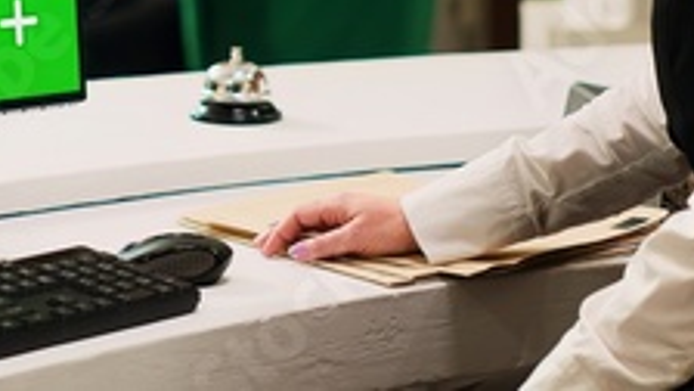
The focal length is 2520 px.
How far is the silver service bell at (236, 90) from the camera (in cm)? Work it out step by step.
Edge pixels: (192, 115), (281, 115)
Real size ≈ 8.8 cm
Size in the image = 281 − 192 = 89 px
Distance from the camera = focal length × real size / size in the image = 2520 × 8.8 / 89 = 249.2 cm
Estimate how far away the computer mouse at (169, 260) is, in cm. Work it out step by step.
Edge pixels: (124, 245), (221, 279)
Real size ≈ 8.0 cm
Size in the image = √((221 − 124)² + (279 − 245)²) = 103 px
Distance from the camera = focal length × real size / size in the image = 2520 × 8.0 / 103 = 195.7 cm
